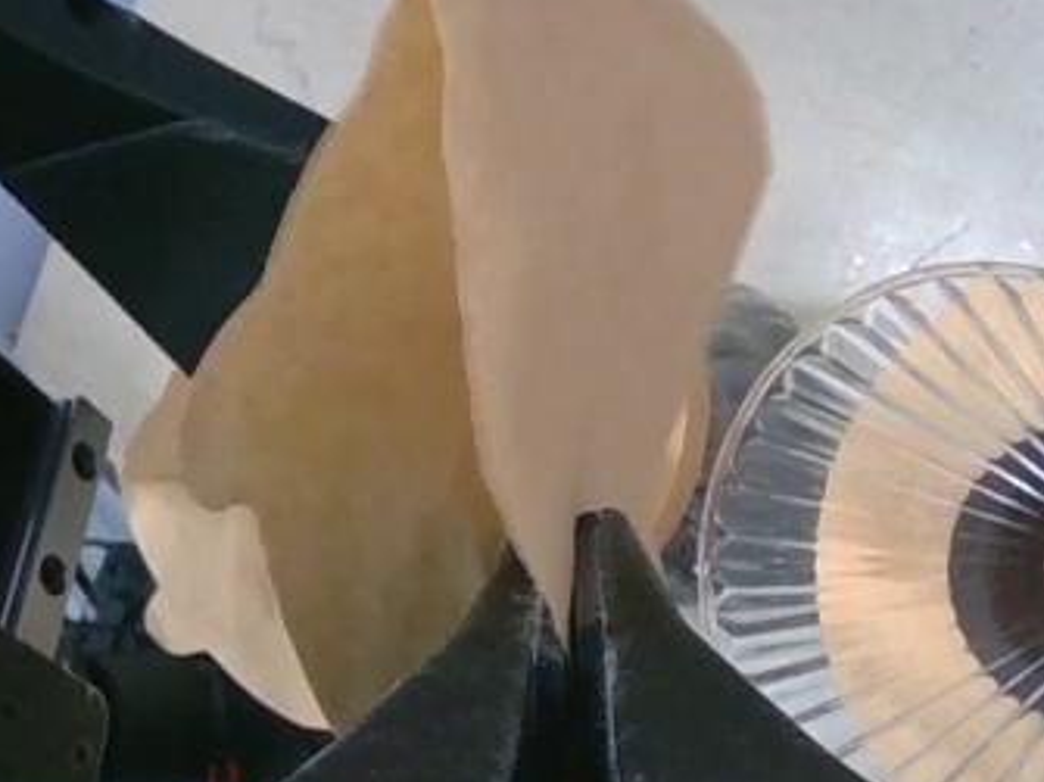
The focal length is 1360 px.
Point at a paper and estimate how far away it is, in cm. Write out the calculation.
Position in the image: (319, 512)
Edges: (299, 193), (706, 422)
Size in pixels = √((706 − 299)² + (422 − 193)²) = 467 px
Physical size ≈ 5.1 cm
Depth = focal length × physical size ÷ size in pixels = 1360 × 5.1 ÷ 467 = 14.9 cm
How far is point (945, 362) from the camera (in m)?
0.276
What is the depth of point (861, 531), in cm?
28.4
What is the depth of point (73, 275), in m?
0.735
